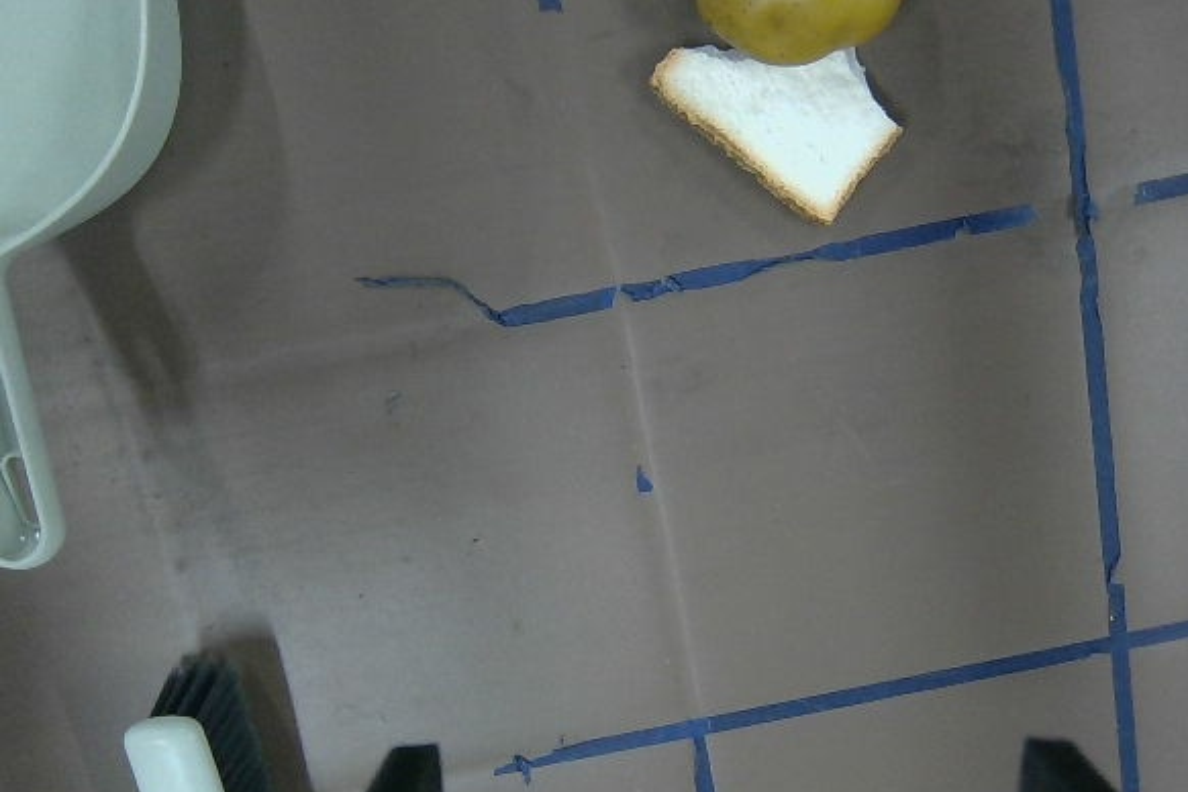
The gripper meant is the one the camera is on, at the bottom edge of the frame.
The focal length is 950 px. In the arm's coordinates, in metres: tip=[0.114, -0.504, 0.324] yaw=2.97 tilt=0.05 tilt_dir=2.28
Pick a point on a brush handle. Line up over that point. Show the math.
Brush handle: pixel (174, 768)
Where the gripper would land: (655, 442)
Error right in the image ≈ -0.233 m
Error up in the image ≈ -0.141 m
Image right, in the arm's axes = (cos(yaw), sin(yaw)) = (cos(2.97), sin(2.97)) = (-0.985, 0.171)
Image up, in the arm's axes = (-sin(yaw), cos(yaw)) = (-0.171, -0.985)
Move = error right × image right + error up × image up = -0.233 × (-0.985, 0.171) + (-0.141) × (-0.171, -0.985) = (0.254, 0.099) m
New position = tip + move = (0.114, -0.504) + (0.254, 0.099) = (0.368, -0.405) m
Distance to move = √(0.254² + 0.099²) = 0.273 m
Lined up before moving (within 0.02 m)? 0.273 ≥ 0.02, so no
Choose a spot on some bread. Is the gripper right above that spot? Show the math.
Bread: pixel (809, 127)
Where the gripper would land: (655, 442)
Error right in the image ≈ 0.074 m
Error up in the image ≈ 0.151 m
Image right, in the arm's axes = (cos(yaw), sin(yaw)) = (cos(2.97), sin(2.97)) = (-0.985, 0.171)
Image up, in the arm's axes = (-sin(yaw), cos(yaw)) = (-0.171, -0.985)
Move = error right × image right + error up × image up = 0.074 × (-0.985, 0.171) + 0.151 × (-0.171, -0.985) = (-0.099, -0.136) m
New position = tip + move = (0.114, -0.504) + (-0.099, -0.136) = (0.015, -0.640) m
Distance to move = √((-0.099)² + (-0.136)²) = 0.168 m
Lined up (within 0.02 m)? 0.168 ≥ 0.02, so no
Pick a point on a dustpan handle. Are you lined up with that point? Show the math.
Dustpan handle: pixel (29, 503)
Where the gripper would land: (655, 442)
Error right in the image ≈ -0.273 m
Error up in the image ≈ -0.006 m
Image right, in the arm's axes = (cos(yaw), sin(yaw)) = (cos(2.97), sin(2.97)) = (-0.985, 0.171)
Image up, in the arm's axes = (-sin(yaw), cos(yaw)) = (-0.171, -0.985)
Move = error right × image right + error up × image up = -0.273 × (-0.985, 0.171) + (-0.006) × (-0.171, -0.985) = (0.270, -0.041) m
New position = tip + move = (0.114, -0.504) + (0.270, -0.041) = (0.384, -0.545) m
Distance to move = √(0.270² + (-0.041)²) = 0.273 m
Lined up (within 0.02 m)? 0.273 ≥ 0.02, so no
